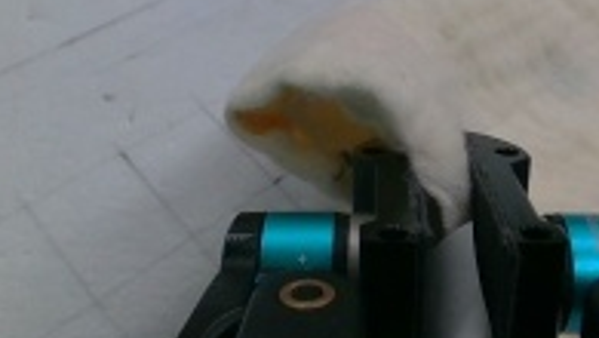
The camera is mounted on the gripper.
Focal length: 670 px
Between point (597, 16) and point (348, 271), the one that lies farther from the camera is point (597, 16).
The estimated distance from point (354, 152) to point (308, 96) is 1.1 cm.
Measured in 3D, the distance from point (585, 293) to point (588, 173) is 3.3 cm.
